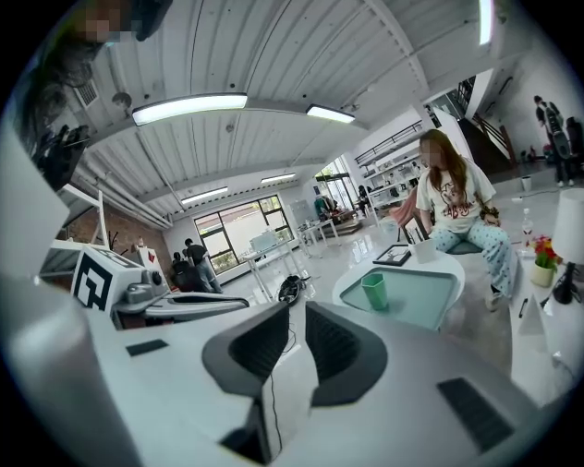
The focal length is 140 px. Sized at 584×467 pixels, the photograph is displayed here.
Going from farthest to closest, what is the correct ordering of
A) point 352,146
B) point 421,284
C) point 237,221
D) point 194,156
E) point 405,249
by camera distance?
point 237,221 → point 352,146 → point 194,156 → point 405,249 → point 421,284

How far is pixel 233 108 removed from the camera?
1.244 m

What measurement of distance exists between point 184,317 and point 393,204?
4.139 m

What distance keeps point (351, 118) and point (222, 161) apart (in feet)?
9.209

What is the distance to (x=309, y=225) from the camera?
10.618 ft

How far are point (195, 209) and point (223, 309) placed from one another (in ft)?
16.617

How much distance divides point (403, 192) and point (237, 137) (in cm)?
378.9

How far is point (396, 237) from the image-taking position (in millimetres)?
2339

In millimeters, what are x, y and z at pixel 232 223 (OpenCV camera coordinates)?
(-1985, -323, 4450)

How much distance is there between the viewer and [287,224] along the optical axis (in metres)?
4.874

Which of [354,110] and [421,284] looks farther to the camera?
[354,110]

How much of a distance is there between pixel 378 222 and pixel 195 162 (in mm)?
4386

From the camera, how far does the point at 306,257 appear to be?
3618 millimetres

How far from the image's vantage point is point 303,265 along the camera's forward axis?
314.8cm

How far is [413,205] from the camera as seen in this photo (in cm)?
165.5

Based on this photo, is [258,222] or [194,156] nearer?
[194,156]

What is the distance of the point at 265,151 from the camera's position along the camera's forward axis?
118.16 inches

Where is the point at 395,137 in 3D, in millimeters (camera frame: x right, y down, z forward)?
(3183, -2982, 3216)

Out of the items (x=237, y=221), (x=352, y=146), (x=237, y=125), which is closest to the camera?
(x=237, y=125)

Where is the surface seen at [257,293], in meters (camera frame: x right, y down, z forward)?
(-0.690, 1.202, 2.610)

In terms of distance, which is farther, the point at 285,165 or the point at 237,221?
the point at 237,221

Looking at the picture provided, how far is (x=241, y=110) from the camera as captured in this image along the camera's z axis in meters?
1.428

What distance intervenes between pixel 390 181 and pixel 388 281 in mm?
3552
